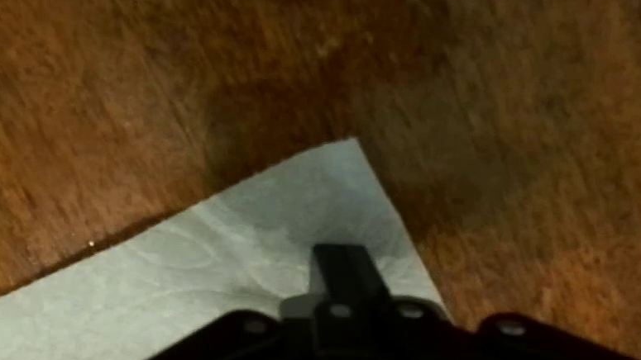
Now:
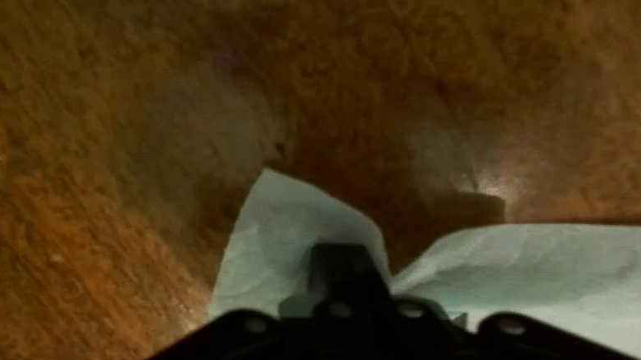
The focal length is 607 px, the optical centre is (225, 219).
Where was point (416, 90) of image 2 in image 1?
out of view
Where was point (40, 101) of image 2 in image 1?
out of view
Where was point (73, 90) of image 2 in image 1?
out of view
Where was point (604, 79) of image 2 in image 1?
out of view
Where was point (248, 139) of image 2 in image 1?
out of view
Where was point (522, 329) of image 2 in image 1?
on the gripper
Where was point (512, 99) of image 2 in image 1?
out of view
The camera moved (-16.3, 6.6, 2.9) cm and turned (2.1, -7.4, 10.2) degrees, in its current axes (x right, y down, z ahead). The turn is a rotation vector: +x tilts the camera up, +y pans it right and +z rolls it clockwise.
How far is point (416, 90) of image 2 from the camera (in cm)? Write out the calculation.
In image 1: out of view, so can't triangulate
Depth by eye ≈ 15.9 cm
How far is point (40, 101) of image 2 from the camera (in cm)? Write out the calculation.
In image 1: out of view, so can't triangulate
Depth by eye ≈ 17.0 cm
